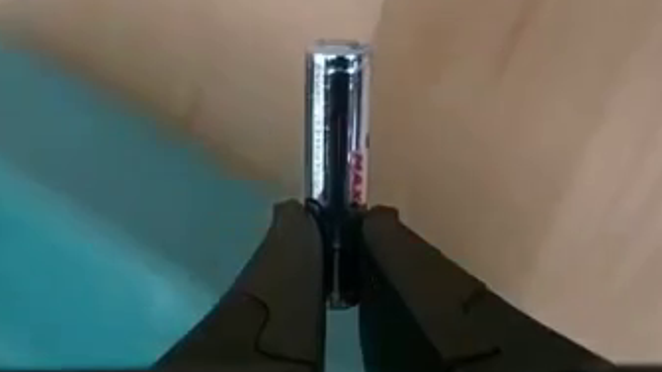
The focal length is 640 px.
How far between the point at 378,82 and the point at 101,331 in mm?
121

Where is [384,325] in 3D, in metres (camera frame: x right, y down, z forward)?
(0.007, 0.018, 0.084)

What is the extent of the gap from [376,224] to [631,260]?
0.252 ft

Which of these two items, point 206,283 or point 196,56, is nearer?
point 206,283

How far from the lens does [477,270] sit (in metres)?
0.158

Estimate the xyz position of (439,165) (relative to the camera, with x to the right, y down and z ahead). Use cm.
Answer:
(2.4, -0.5, 14.5)

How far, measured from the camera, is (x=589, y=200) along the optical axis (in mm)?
142

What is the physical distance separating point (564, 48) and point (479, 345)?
8.0 cm

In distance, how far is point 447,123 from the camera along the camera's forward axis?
0.140 m

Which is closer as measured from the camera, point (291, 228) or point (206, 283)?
point (291, 228)

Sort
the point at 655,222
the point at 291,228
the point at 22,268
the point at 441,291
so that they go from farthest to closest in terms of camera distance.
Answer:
the point at 22,268 → the point at 655,222 → the point at 291,228 → the point at 441,291

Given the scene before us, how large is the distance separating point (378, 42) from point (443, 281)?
0.223 feet

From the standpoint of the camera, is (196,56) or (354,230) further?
(196,56)

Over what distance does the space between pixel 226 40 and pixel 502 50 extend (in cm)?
5.9

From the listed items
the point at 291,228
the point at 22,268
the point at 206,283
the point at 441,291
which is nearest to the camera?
the point at 441,291

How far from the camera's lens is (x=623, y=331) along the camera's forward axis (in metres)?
0.158

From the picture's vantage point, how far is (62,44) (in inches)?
5.94

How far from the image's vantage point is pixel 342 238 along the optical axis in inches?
3.95

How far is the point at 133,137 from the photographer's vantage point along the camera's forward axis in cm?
14.8

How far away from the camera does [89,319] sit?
196 millimetres

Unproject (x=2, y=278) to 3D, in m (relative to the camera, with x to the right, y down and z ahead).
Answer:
(-0.102, 0.029, 0.195)

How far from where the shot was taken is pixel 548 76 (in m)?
0.129
